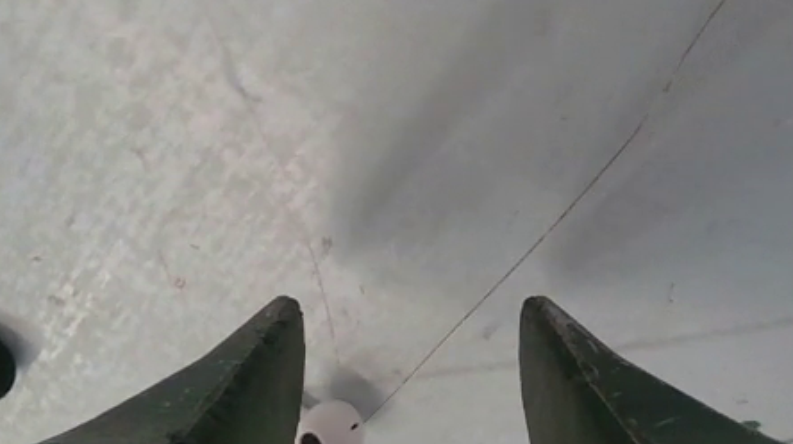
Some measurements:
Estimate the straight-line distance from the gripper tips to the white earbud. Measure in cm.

4.3 cm.

